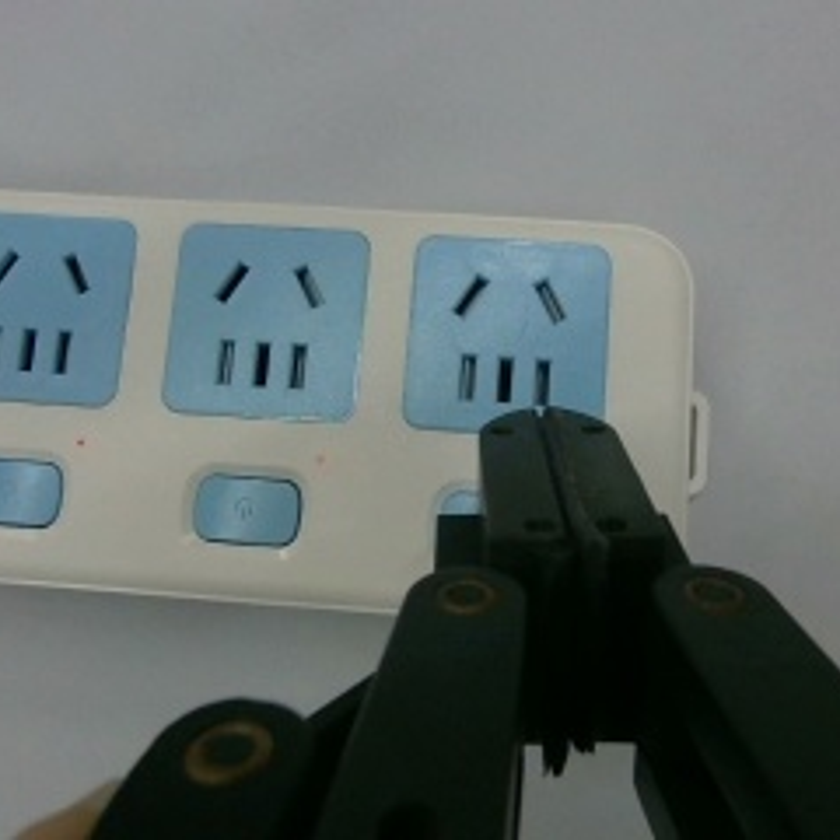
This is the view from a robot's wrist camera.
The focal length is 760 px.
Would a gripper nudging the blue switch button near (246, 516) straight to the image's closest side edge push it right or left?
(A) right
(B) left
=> B
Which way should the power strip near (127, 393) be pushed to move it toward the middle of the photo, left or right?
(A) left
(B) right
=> B
